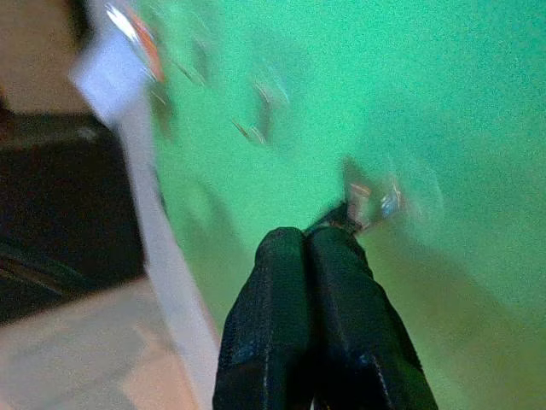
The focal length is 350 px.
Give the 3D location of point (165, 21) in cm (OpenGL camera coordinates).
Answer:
(-8.6, 15.1, -28.0)

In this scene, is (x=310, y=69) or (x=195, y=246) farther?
(x=195, y=246)

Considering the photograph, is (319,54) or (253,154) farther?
(253,154)

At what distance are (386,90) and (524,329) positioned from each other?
7.8 cm

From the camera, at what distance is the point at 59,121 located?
0.814m

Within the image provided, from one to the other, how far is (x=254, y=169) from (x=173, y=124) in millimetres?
168

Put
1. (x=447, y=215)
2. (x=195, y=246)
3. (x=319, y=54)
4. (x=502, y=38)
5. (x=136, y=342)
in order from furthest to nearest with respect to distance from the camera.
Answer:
(x=136, y=342) → (x=195, y=246) → (x=319, y=54) → (x=447, y=215) → (x=502, y=38)

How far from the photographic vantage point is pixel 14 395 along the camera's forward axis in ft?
2.718

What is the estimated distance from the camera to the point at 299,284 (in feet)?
0.223

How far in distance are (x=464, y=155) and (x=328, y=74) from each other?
61mm

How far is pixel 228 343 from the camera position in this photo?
0.209 ft

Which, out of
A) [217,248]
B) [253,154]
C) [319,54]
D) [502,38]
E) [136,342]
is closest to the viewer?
[502,38]

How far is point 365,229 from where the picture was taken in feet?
0.428

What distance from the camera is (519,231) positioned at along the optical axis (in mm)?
86

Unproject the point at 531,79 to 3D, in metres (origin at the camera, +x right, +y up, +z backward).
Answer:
(0.058, 0.028, -0.075)

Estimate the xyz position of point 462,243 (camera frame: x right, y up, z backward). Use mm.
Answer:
(57, -11, -100)

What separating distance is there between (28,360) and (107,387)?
22.2 cm

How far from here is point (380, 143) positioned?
0.115 m

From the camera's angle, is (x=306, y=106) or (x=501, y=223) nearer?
(x=501, y=223)

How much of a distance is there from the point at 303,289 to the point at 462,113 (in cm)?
6.4

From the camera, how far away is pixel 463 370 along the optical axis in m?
0.112

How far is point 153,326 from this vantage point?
914 millimetres

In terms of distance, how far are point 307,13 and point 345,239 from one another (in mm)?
91
